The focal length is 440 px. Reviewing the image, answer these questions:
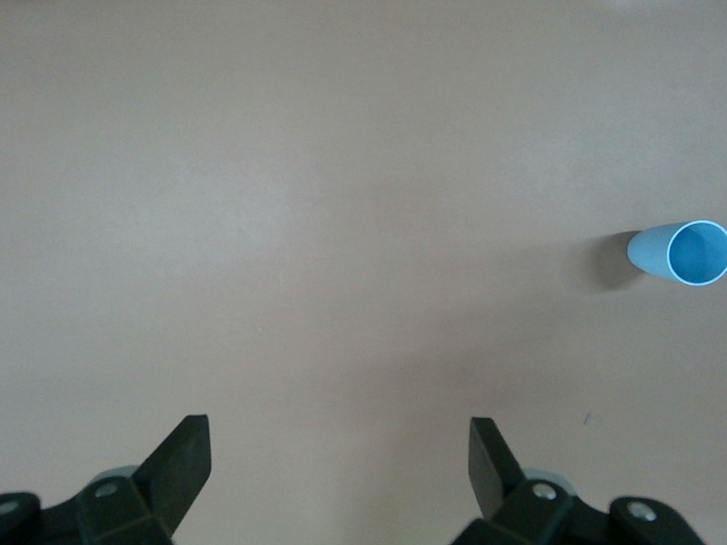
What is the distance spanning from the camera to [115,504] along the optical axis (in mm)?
99

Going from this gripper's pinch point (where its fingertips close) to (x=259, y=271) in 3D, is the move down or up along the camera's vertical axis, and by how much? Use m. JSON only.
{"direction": "up", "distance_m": 0.070}

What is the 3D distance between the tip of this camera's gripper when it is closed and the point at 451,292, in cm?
48.1

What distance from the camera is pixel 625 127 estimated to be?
0.598 meters

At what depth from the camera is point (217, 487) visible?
661 mm

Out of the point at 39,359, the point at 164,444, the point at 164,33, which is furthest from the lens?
the point at 39,359

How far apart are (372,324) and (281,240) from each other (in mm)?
175

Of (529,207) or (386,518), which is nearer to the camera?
(529,207)

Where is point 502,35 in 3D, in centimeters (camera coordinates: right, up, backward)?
(18.2, 32.4, -58.5)

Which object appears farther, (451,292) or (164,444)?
(451,292)

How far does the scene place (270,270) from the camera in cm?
62.2

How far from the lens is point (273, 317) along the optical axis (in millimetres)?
630

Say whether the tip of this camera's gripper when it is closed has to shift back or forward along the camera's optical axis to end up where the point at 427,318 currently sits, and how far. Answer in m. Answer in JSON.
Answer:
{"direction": "forward", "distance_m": 0.466}

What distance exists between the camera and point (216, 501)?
0.663 m

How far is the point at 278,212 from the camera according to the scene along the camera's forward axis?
61.3 cm

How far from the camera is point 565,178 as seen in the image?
0.606 metres

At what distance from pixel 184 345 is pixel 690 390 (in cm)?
74.2

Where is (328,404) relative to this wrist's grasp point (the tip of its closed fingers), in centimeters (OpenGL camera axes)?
(-4.6, -12.5, -48.1)

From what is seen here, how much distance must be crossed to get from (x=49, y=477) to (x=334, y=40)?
0.762m

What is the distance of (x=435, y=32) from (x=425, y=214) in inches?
9.52

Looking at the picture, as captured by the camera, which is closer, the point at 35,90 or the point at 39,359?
the point at 35,90

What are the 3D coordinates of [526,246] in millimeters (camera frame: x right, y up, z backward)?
(224, 43, -617)

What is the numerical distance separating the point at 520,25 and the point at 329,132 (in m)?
0.292

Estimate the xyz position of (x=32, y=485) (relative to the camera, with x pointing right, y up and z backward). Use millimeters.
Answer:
(-506, -315, -661)

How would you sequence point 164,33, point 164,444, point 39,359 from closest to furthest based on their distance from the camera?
point 164,444, point 164,33, point 39,359

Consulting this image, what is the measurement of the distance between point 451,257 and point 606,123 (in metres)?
0.278

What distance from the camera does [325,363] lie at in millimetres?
638
